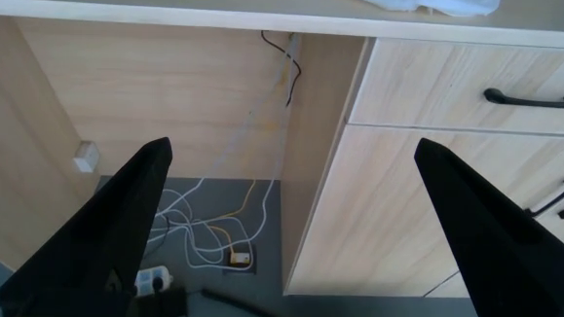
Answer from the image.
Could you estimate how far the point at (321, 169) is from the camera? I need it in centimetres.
58 centimetres.
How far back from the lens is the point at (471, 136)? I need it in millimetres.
485 millimetres.
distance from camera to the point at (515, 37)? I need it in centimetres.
36 centimetres.
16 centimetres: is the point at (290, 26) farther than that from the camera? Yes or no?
Yes.
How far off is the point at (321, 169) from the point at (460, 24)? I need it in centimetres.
30 centimetres.
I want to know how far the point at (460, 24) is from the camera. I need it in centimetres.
35 centimetres.
